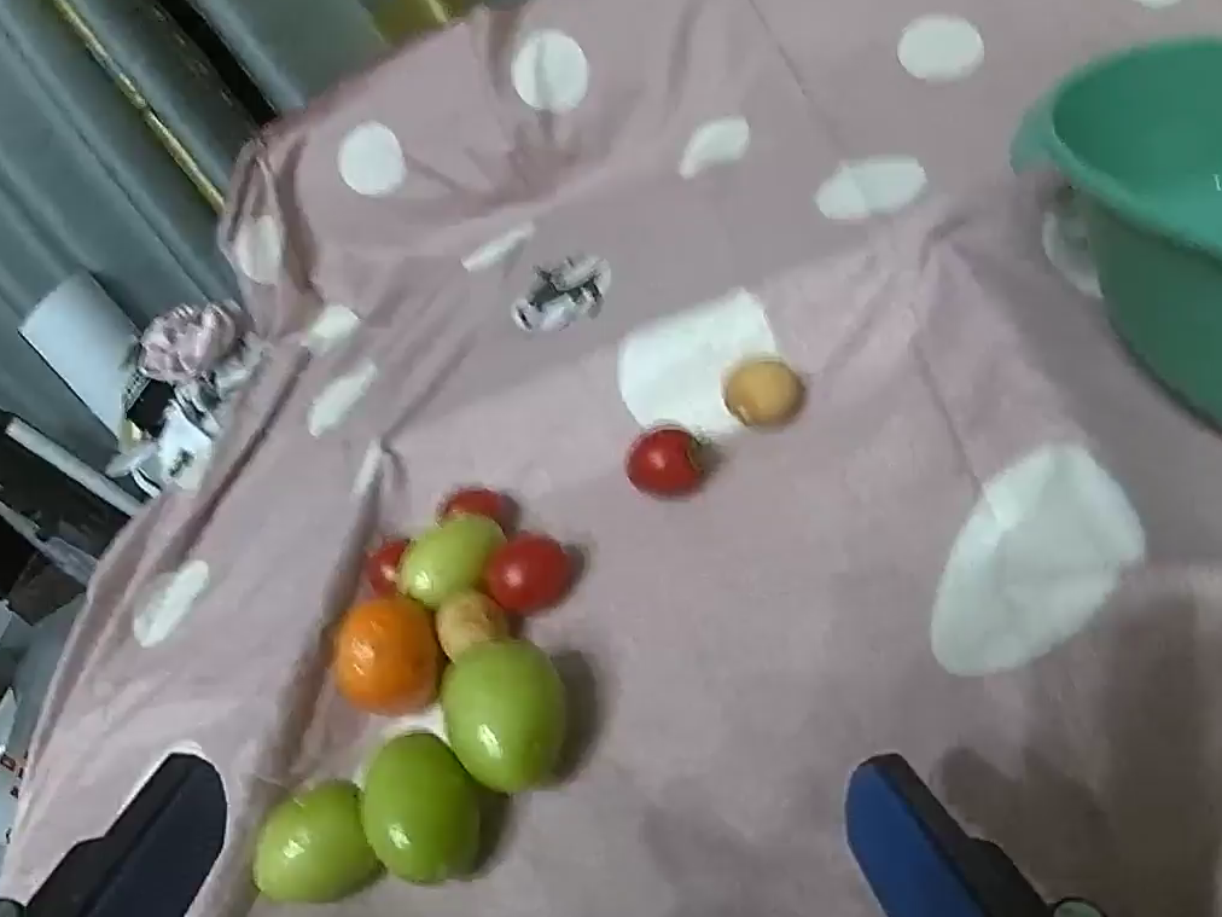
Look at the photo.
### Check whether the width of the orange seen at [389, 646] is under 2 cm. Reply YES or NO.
NO.

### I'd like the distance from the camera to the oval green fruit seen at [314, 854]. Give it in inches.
8.3 in.

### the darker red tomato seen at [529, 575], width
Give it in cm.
It measures about 2.9 cm.

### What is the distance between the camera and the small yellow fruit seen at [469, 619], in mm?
It's 256 mm away.

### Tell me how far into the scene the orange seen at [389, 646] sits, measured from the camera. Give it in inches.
9.8 in from the camera.

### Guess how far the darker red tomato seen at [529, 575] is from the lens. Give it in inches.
Estimated at 10.3 in.

